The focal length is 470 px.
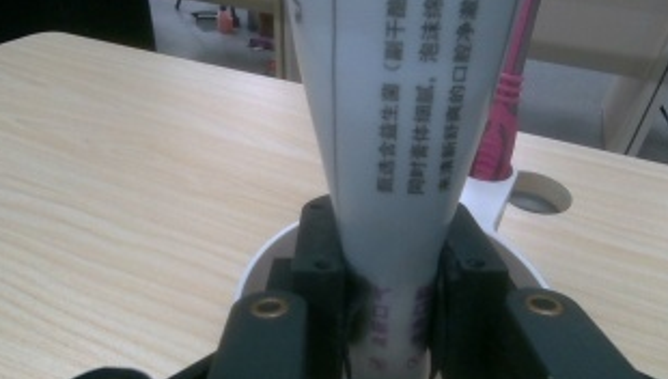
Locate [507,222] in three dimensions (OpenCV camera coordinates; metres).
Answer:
(0.106, 0.021, 0.285)

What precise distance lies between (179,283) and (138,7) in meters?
1.196

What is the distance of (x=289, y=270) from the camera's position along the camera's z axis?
0.271 ft

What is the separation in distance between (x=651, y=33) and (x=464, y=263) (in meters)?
1.437

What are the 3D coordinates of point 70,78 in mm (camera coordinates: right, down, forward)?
(-240, -101, 428)

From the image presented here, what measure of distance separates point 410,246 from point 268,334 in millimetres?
25

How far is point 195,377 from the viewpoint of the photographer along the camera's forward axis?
67 mm

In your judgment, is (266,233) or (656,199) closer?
(266,233)

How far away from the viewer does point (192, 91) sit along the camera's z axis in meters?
0.416

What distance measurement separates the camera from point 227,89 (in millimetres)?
422

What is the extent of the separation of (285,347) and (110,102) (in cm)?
38.9

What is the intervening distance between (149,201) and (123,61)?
0.242m

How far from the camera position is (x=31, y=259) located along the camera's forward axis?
24.6 centimetres

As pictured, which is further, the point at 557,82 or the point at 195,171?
the point at 557,82

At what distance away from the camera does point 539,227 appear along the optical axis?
0.282m

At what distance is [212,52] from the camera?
214.5cm

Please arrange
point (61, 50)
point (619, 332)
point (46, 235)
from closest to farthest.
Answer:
point (619, 332) < point (46, 235) < point (61, 50)

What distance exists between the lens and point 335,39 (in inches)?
2.13

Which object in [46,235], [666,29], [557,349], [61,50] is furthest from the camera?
[666,29]

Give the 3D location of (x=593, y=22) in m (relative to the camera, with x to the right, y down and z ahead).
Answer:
(0.686, -0.441, 1.234)

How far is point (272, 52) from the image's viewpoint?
84.84 inches

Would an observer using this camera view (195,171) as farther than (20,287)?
Yes

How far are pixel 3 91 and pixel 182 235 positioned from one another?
265 millimetres
